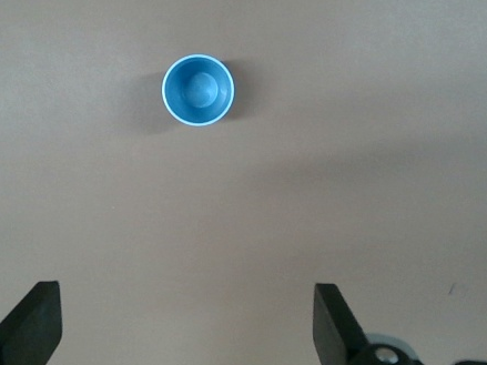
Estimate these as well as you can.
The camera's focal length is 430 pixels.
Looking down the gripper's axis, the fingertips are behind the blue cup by three hundred seventy-one millimetres.
